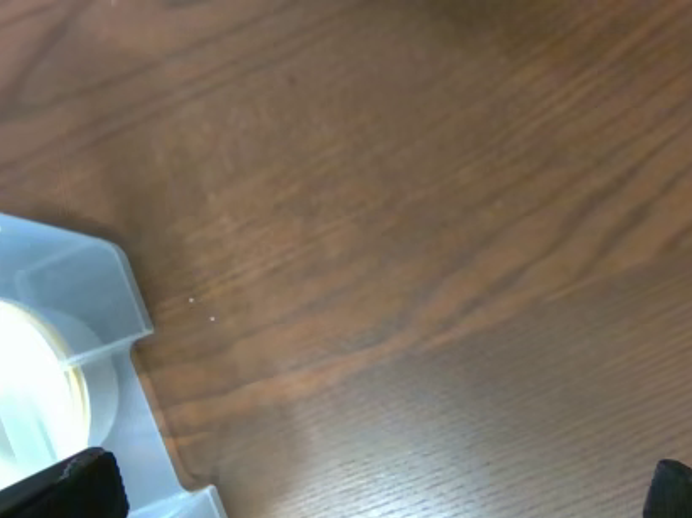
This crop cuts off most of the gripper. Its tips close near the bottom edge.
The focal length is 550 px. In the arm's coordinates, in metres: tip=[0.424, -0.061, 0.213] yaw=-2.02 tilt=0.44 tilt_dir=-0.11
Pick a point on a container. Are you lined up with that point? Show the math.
Container: at (37, 260)
Spot straight below the gripper: (438, 355)
Error right in the picture ≈ -0.210 m
Error up in the picture ≈ 0.052 m
Picture right, in the arm's axes = (cos(yaw), sin(yaw)) = (cos(-2.02), sin(-2.02)) = (-0.434, -0.901)
Picture up, in the arm's axes = (-sin(yaw), cos(yaw)) = (0.901, -0.434)
Move = error right × picture right + error up × picture up = -0.210 × (-0.434, -0.901) + 0.052 × (0.901, -0.434) = (0.138, 0.167) m
Target = tip + move = (0.424, -0.061) + (0.138, 0.167) = (0.562, 0.106) m
Distance to move = √(0.138² + 0.167²) = 0.217 m
Lined up (within 0.02 m)? 0.217 ≥ 0.02, so no
